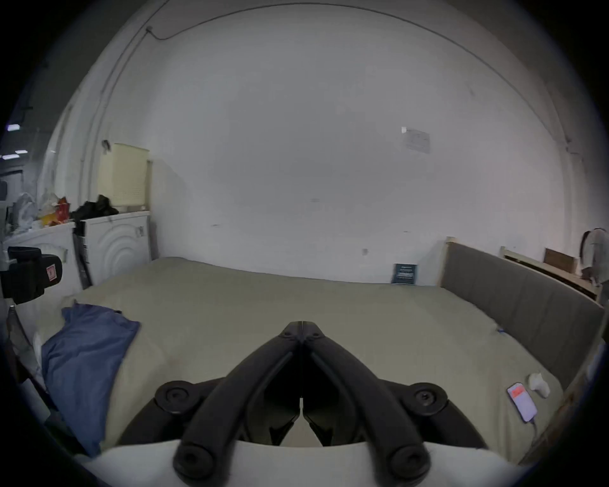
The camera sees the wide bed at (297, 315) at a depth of 66.9 cm.
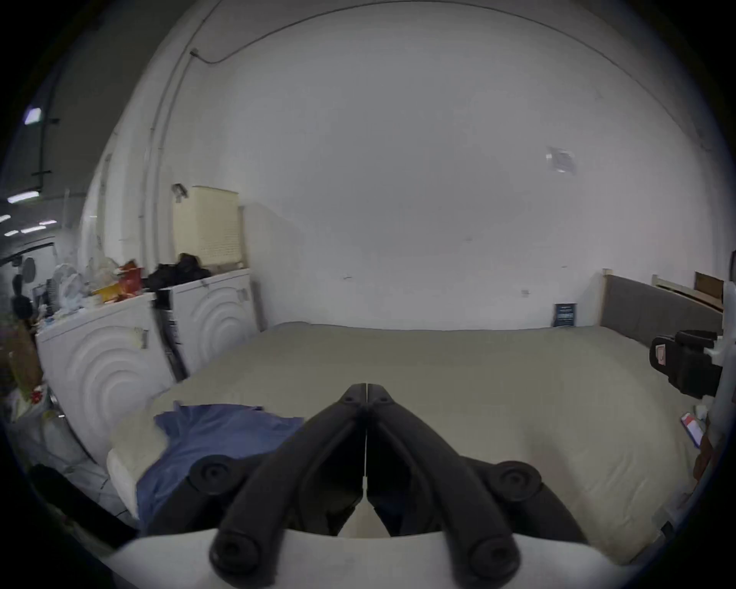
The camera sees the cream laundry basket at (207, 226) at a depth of 89.3 cm.
